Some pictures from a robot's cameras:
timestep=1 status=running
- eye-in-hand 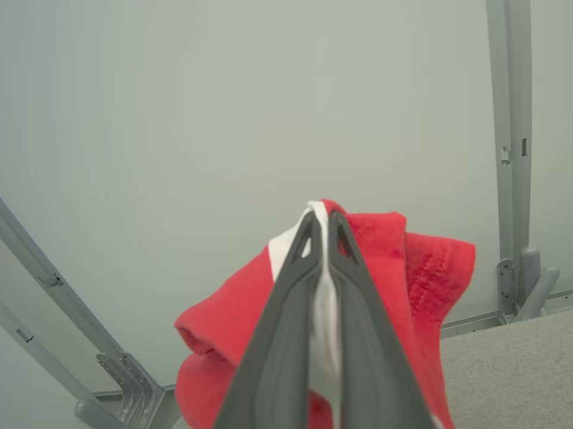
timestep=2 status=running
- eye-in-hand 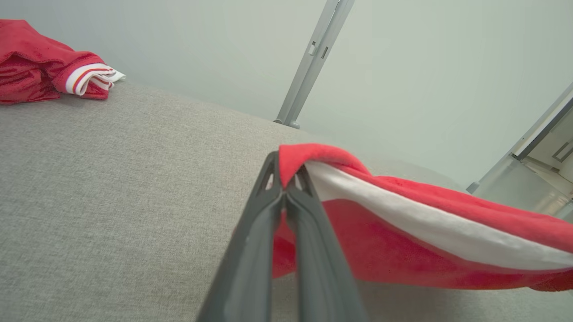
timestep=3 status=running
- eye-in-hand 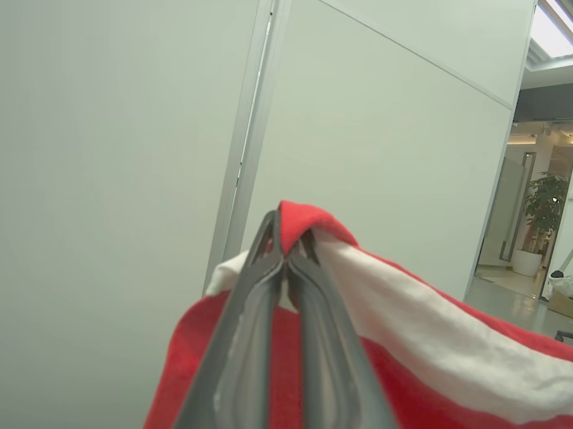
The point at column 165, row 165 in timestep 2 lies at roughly 10.0 in from the camera.
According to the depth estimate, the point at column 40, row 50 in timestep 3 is 18.2 in from the camera.
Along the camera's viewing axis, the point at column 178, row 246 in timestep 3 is 25.2 in out.
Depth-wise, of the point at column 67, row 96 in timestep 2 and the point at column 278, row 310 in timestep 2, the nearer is the point at column 278, row 310 in timestep 2.
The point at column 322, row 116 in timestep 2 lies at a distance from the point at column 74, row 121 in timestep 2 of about 27.6 in.
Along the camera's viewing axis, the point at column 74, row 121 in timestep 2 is 9.8 in out.
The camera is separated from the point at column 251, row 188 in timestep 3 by 28.0 in.
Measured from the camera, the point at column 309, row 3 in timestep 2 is 24.3 in away.
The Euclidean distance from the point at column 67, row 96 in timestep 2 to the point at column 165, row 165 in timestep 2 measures 6.5 in.
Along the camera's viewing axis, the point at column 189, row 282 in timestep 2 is 7.1 in out.
